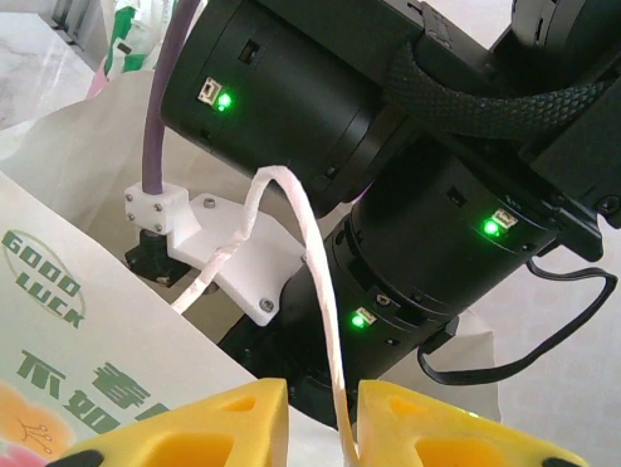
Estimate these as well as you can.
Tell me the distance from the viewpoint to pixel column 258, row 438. ~66 mm
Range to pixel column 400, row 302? ~161 mm
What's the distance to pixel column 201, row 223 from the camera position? ~207 mm
